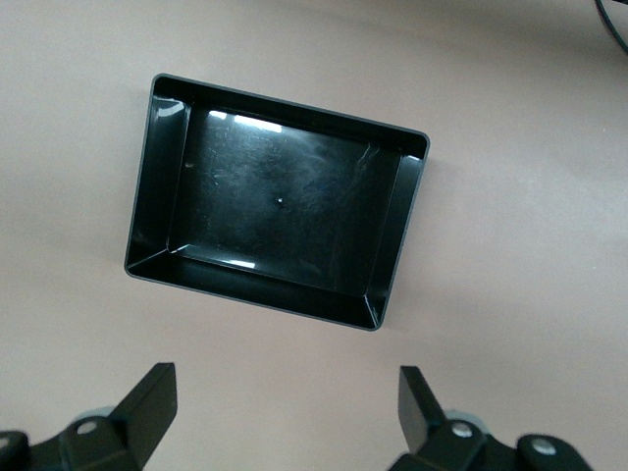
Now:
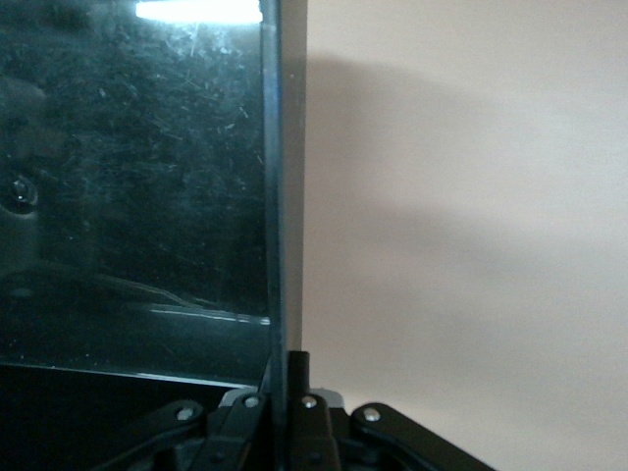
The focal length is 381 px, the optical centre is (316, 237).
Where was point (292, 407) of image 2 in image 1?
on the gripper
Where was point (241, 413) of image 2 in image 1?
on the gripper
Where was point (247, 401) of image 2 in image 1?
on the gripper
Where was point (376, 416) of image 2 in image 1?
on the gripper
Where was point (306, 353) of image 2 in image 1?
on the gripper
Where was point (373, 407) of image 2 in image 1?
on the gripper
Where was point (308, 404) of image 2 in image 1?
on the gripper
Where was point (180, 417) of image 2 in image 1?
on the gripper
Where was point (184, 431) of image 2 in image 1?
on the gripper
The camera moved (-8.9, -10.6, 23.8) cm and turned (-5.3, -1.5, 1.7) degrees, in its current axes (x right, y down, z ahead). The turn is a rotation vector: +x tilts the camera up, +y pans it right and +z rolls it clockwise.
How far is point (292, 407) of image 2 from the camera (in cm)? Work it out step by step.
Match in image 1: it moves with the camera, so can't triangulate
Depth by eye ≈ 11.5 cm
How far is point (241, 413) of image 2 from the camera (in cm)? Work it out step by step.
Match in image 1: it moves with the camera, so can't triangulate
Depth by eye ≈ 11.2 cm
